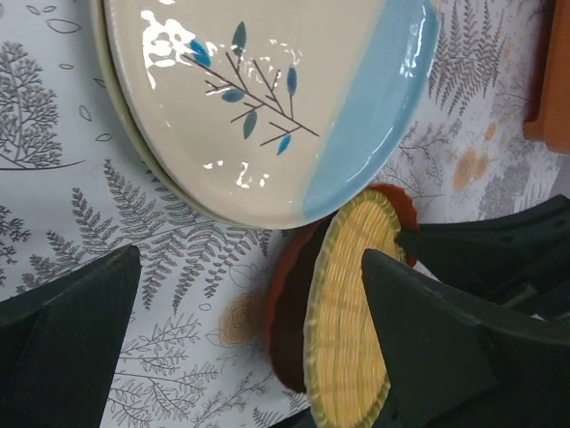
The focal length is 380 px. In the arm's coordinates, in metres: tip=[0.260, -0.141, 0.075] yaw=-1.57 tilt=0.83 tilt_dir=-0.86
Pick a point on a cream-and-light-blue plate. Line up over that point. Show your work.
Cream-and-light-blue plate: pixel (272, 86)
Spot straight below the gripper: (175, 212)
Error right in the image ≈ 0.046 m
Error up in the image ≈ 0.060 m
Image right, in the arm's axes = (cos(yaw), sin(yaw)) = (cos(-1.57), sin(-1.57)) = (0.001, -1.000)
Image up, in the arm's axes = (-sin(yaw), cos(yaw)) = (1.000, 0.001)
Move = error right × image right + error up × image up = 0.046 × (0.001, -1.000) + 0.060 × (1.000, 0.001) = (0.060, -0.046) m
Target = tip + move = (0.260, -0.141) + (0.060, -0.046) = (0.320, -0.187) m
Length of the move = √(0.060² + (-0.046)²) = 0.076 m
Lined up to begin with (within 0.02 m)? 0.076 ≥ 0.02, so no
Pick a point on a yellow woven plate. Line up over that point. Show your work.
Yellow woven plate: pixel (345, 376)
Spot straight below the gripper: (175, 212)
Error right in the image ≈ 0.096 m
Error up in the image ≈ -0.133 m
Image right, in the arm's axes = (cos(yaw), sin(yaw)) = (cos(-1.57), sin(-1.57)) = (0.001, -1.000)
Image up, in the arm's axes = (-sin(yaw), cos(yaw)) = (1.000, 0.001)
Move = error right × image right + error up × image up = 0.096 × (0.001, -1.000) + (-0.133) × (1.000, 0.001) = (-0.133, -0.096) m
Target = tip + move = (0.260, -0.141) + (-0.133, -0.096) = (0.127, -0.237) m
Length of the move = √((-0.133)² + (-0.096)²) = 0.164 m
Lined up to begin with (within 0.02 m)? 0.164 ≥ 0.02, so no
